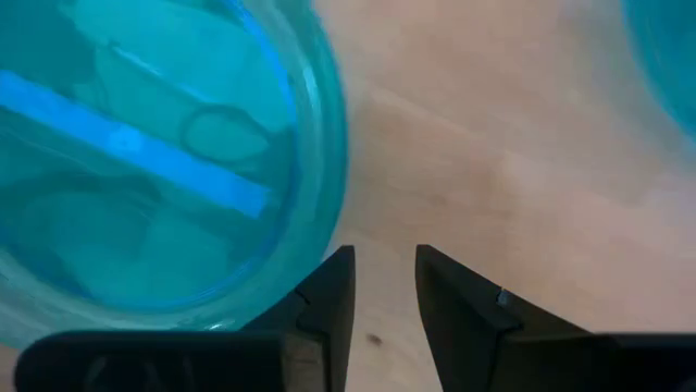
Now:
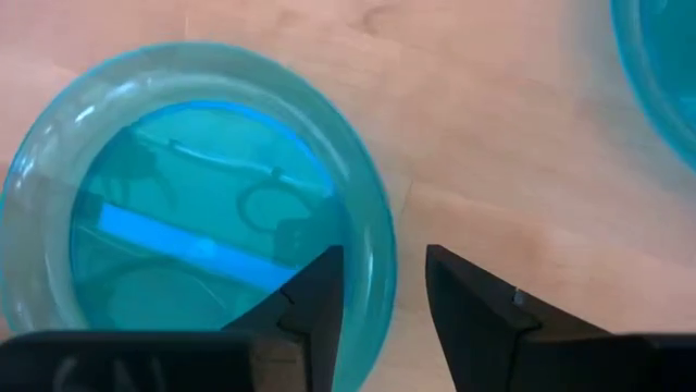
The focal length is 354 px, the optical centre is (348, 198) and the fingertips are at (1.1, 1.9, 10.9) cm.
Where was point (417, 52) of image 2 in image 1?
out of view
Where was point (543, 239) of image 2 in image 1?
[500, 167]
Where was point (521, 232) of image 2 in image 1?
[480, 158]
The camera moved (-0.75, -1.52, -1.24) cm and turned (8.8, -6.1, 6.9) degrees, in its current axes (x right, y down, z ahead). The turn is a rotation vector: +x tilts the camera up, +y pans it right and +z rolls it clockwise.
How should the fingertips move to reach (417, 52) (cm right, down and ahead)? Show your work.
Same point in image 1: out of view, so can't triangulate
Depth by eye ≈ 13.2 cm
Right of the camera = (x - centre x) * depth / focal length = (417 - 348) * 13.2 / 354 = 2.6 cm
Down from the camera = (y - centre y) * depth / focal length = (52 - 198) * 13.2 / 354 = -5.4 cm
From the fingertips = (right, down, depth) - fingertips = (2.6, -5.4, 13.2) - (1.1, 1.9, 10.9) = (1.5, -7.3, 2.3) cm
Between the fingers? no
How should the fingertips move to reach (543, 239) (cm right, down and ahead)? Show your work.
Same point in image 1: (500, 167)
Lens distortion: small
With the camera's turn undone = (500, 167) rotated by (-8.8, 6.1, -6.9) degrees = (544, 200)
Disparity in y = 200 - 239 = -39 px
Pixels from centre = 200 - 198 = 2 px
Depth = (focal length * move down - pixels from centre * move ahead) / disparity = (354 * (-1.52) - 2 * (-1.24)) / (-39) = (-538.08 - (-2.48)) / (-39) = -535.6 / (-39) = 13.7 cm
Right of the camera = (x - centre x) * depth / focal length = (543 - 348) * 13.7 / 354 = 7.5 cm
Down from the camera = (y - centre y) * depth / focal length = (239 - 198) * 13.7 / 354 = 1.6 cm
From the fingertips = (right, down, depth) - fingertips = (7.5, 1.6, 13.7) - (1.1, 1.9, 10.9) = (6.4, -0.3, 2.8) cm
Between the fingers? no
